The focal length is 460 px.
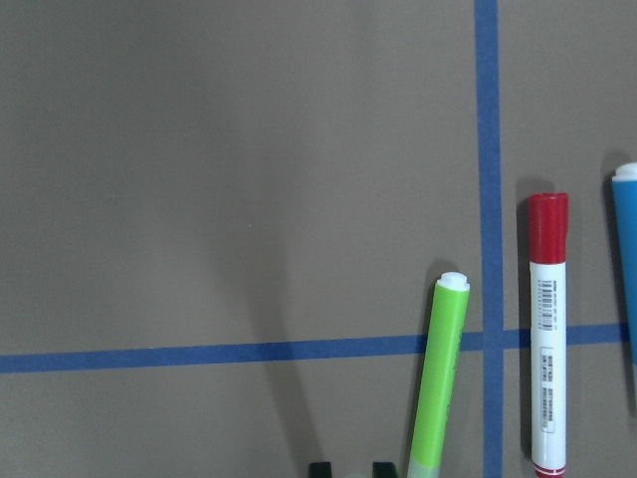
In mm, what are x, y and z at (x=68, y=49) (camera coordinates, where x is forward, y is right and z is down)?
(210, -115, -88)

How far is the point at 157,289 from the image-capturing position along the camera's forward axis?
231 mm

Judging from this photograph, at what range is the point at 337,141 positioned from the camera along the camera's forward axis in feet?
0.701

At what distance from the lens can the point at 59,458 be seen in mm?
252

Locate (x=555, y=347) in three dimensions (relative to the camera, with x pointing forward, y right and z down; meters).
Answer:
(0.215, 0.110, 0.049)

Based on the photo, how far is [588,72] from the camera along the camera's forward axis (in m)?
0.204

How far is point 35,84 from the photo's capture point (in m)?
0.214

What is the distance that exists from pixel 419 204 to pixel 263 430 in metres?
0.142

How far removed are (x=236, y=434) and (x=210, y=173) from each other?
13.7cm

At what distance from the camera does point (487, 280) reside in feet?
0.736

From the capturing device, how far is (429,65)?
0.206 metres

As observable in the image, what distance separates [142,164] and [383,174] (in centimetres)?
11.4

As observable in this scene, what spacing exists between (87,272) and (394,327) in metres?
0.156

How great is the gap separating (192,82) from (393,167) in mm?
100

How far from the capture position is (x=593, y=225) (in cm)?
21.7

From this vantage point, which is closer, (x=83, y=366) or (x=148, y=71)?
(x=148, y=71)

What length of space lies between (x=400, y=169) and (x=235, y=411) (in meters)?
0.150

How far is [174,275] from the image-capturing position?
229 mm

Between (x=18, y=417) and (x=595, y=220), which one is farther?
(x=18, y=417)

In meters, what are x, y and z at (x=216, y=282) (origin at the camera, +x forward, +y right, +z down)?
(0.229, -0.051, 0.020)
